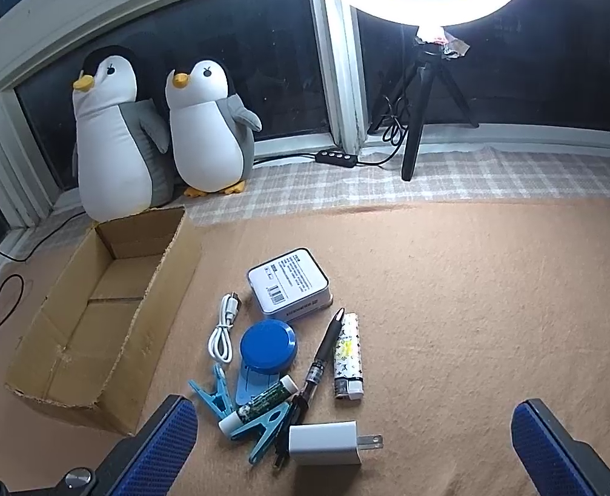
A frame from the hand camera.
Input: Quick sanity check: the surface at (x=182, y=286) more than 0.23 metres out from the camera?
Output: yes
